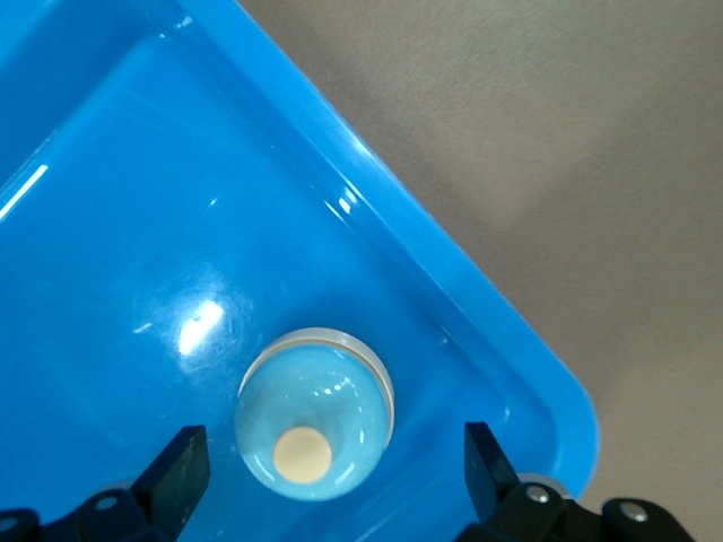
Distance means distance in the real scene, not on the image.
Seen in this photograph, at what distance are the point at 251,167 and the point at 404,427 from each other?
0.423 feet

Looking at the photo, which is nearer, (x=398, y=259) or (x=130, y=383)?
(x=398, y=259)

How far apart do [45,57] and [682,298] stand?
0.261m

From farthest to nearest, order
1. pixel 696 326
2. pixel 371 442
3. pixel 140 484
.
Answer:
1. pixel 696 326
2. pixel 371 442
3. pixel 140 484

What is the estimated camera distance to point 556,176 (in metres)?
0.177

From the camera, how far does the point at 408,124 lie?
0.581ft

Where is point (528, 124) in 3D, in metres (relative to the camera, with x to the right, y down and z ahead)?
(0.066, -0.060, 0.175)

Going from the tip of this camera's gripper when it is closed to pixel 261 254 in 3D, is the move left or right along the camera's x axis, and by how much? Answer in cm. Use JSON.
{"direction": "left", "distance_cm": 3.2}

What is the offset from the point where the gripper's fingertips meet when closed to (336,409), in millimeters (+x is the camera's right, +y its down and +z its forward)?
(1, -11, -9)

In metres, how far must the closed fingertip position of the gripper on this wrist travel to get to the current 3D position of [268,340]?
0.050

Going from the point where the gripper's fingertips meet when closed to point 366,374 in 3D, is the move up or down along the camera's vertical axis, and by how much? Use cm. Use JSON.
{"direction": "up", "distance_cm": 2.1}

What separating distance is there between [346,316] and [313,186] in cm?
5.6

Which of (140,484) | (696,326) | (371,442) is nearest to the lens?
(140,484)

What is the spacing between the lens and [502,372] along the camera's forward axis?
0.170 meters

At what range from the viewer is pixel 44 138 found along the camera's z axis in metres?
0.176

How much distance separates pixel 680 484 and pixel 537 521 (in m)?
0.144

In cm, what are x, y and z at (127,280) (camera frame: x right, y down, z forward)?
(-10.1, 0.3, 18.6)

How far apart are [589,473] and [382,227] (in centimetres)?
11.7

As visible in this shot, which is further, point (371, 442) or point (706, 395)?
point (706, 395)

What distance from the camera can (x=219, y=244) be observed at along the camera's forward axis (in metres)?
0.183

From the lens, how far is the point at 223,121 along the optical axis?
177 millimetres

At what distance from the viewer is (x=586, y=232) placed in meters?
0.179

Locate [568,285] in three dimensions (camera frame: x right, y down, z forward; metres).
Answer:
(0.086, 0.005, 0.182)

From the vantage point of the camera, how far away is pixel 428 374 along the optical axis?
0.188m

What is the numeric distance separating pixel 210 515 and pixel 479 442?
0.140 metres

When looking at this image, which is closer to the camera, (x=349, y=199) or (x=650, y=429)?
(x=349, y=199)

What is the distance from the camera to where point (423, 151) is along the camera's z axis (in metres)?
0.178
